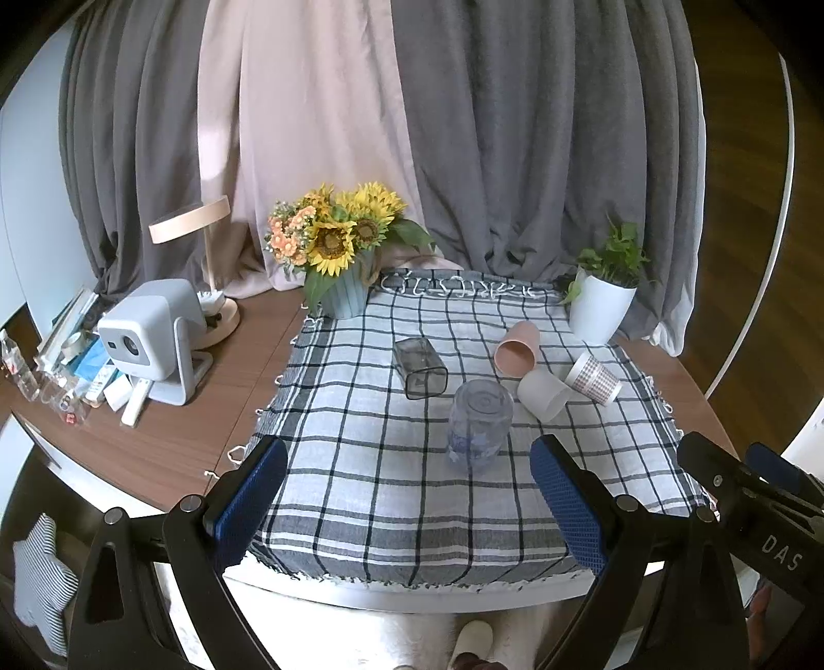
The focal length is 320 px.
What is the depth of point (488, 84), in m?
0.438
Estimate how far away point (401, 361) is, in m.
0.480
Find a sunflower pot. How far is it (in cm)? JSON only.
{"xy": [344, 301], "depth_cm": 63.3}
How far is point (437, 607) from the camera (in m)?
0.408
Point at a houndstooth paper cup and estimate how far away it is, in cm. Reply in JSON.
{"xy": [587, 375], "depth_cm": 46.4}
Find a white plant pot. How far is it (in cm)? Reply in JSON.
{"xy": [599, 308], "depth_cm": 55.9}
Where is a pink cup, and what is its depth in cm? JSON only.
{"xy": [516, 354], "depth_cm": 53.7}
